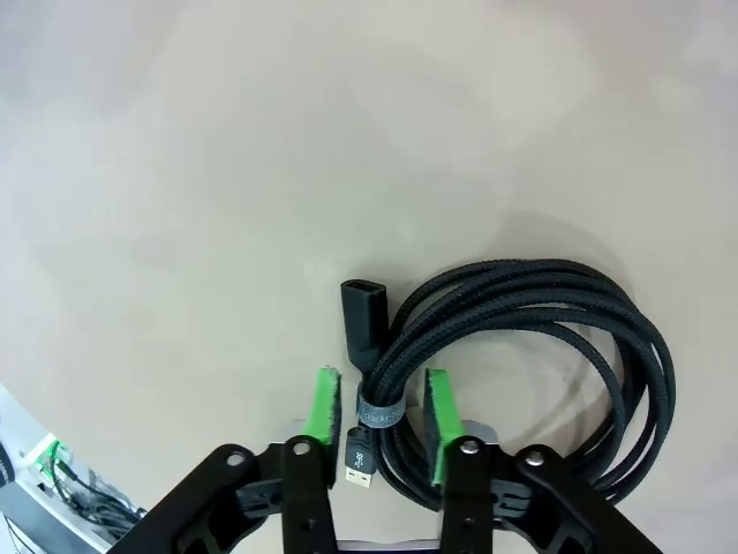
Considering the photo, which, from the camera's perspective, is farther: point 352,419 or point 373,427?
point 352,419

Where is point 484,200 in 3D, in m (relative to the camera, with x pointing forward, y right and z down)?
(0.138, 0.039, -0.030)

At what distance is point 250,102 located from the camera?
0.461 feet

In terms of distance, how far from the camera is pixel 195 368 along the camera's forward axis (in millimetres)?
188

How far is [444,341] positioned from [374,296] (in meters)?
0.029

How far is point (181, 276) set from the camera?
171 mm

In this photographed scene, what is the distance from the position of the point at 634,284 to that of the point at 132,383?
0.247 m

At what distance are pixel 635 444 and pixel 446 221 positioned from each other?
0.125 metres

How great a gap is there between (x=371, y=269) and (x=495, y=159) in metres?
0.059

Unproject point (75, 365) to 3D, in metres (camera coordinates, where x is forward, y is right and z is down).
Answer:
(0.210, -0.182, 0.048)

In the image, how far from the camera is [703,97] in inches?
4.20

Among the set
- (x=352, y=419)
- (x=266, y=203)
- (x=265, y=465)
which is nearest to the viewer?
(x=265, y=465)

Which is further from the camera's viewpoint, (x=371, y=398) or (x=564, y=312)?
(x=371, y=398)

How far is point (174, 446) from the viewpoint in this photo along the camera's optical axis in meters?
0.213

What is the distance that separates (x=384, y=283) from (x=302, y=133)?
0.062 metres

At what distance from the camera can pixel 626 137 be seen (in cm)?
12.0

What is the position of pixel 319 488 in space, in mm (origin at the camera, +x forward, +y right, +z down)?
(87, -11, 46)

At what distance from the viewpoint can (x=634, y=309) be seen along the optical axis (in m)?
0.126

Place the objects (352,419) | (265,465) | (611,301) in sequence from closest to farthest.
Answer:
(265,465) → (611,301) → (352,419)

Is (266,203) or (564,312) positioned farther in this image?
(266,203)

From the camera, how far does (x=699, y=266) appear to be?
0.419 feet

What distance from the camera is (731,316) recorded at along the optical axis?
130 mm
